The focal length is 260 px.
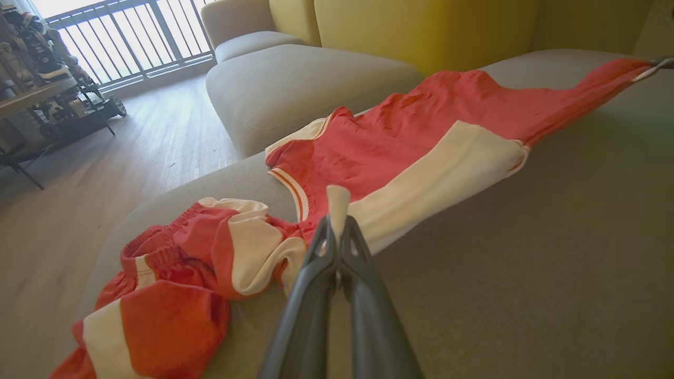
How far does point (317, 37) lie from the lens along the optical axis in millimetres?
1623

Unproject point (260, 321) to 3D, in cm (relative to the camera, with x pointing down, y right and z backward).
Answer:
(9.7, -6.1, -20.5)

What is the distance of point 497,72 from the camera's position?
505mm

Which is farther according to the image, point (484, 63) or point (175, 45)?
point (175, 45)

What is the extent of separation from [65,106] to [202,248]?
299.5 centimetres

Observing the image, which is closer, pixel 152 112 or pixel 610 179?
pixel 610 179

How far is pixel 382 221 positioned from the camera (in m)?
0.121

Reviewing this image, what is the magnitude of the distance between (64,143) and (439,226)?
303.9 cm

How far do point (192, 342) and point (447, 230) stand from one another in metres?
0.222

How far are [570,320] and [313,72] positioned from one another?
2.912ft

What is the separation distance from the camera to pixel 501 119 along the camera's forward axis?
1.044ft

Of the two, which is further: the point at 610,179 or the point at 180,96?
the point at 180,96

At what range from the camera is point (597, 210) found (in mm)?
229

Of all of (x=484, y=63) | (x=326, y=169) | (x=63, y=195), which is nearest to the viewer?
(x=326, y=169)

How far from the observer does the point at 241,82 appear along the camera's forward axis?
0.919 meters

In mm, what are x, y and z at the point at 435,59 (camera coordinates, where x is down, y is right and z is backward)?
(-428, 295, -769)

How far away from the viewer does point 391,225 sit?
0.122 m

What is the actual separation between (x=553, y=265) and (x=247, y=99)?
0.803 m

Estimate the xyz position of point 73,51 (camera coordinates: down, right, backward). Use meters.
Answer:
(-1.720, -3.042, -2.759)

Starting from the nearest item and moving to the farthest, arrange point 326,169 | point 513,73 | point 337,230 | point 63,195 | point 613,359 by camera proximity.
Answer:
1. point 337,230
2. point 613,359
3. point 326,169
4. point 513,73
5. point 63,195

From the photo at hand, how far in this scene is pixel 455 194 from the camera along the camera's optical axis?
13.5cm

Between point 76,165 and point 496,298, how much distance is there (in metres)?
2.395

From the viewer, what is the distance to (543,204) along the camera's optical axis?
241 millimetres
